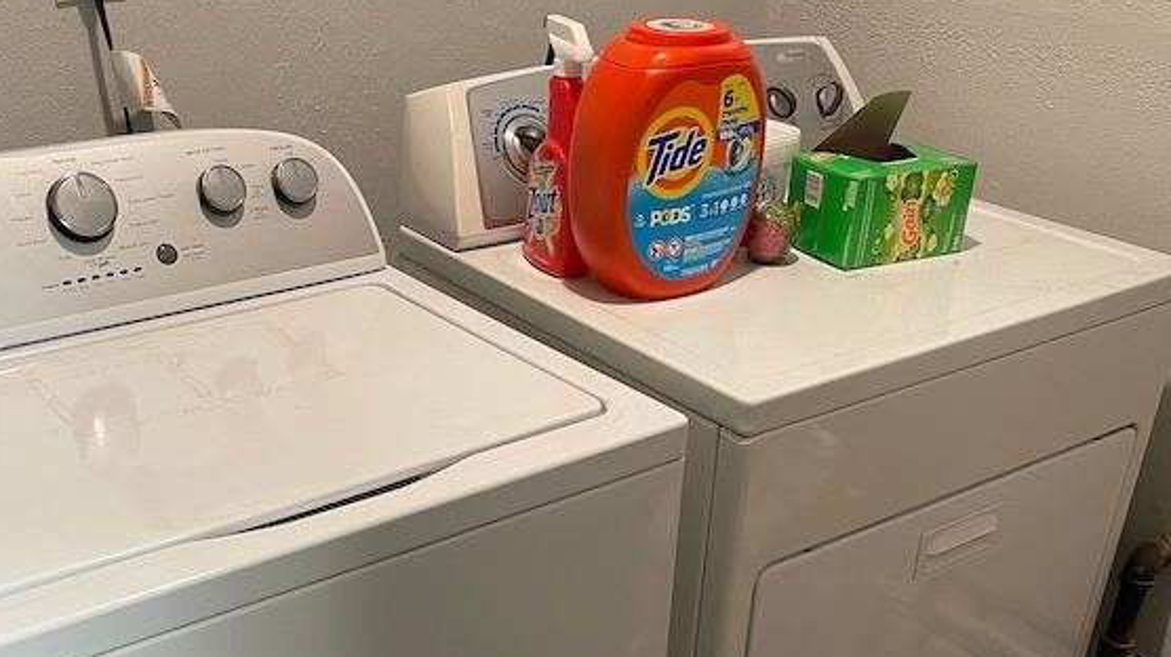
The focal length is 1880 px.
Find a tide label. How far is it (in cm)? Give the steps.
Position in the image: (696, 177)
Edges: (666, 279), (727, 76)
Size in pixels = √((727 − 666)² + (279 − 76)²) = 212 px
Actual size ≈ 18.8 cm
Distance = focal length × actual size ÷ size in pixels = 1880 × 18.8 ÷ 212 = 166.7 cm
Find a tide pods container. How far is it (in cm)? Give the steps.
Position in the image: (666, 156)
Edges: (643, 300), (689, 22)
Size in pixels = √((689 − 643)² + (300 − 22)²) = 282 px
Actual size ≈ 24.7 cm
Distance = focal length × actual size ÷ size in pixels = 1880 × 24.7 ÷ 282 = 164.7 cm
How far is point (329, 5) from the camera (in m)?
1.890
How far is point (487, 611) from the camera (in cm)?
142.8
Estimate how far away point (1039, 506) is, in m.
1.804
